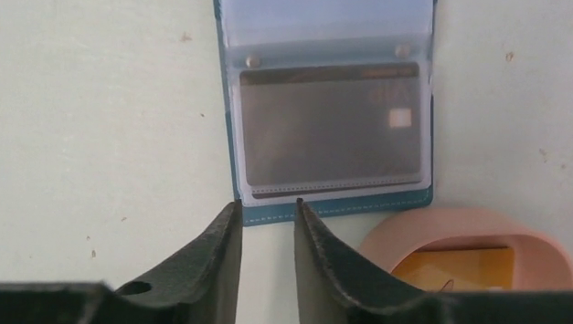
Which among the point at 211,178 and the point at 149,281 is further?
the point at 211,178

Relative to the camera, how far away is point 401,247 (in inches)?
6.93

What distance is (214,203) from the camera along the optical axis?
200mm

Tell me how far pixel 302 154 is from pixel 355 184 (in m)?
0.031

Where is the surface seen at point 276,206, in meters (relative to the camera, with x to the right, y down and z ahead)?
(-0.005, 0.022, 0.196)

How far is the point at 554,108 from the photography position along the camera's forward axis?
0.214 meters

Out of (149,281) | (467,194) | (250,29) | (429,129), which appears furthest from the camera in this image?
(467,194)

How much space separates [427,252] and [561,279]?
61mm

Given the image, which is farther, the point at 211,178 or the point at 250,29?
the point at 211,178

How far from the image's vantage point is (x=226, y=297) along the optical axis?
0.305 ft

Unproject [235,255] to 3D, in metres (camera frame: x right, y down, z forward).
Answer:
(-0.015, 0.028, 0.117)

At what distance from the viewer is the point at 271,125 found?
0.183 meters

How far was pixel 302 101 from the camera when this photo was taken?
0.183 meters

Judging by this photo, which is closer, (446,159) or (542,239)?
(542,239)

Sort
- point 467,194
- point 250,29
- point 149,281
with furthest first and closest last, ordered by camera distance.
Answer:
point 467,194
point 250,29
point 149,281

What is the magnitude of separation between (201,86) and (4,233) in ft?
0.405

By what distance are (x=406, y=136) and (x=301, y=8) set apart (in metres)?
0.078

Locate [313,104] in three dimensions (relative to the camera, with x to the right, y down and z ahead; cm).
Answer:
(1.2, -2.7, 18.4)

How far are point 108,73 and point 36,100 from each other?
0.036 m

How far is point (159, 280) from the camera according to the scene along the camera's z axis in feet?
0.247

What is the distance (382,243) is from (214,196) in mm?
86

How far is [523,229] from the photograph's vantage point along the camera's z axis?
17.8cm

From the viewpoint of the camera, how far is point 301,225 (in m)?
0.122
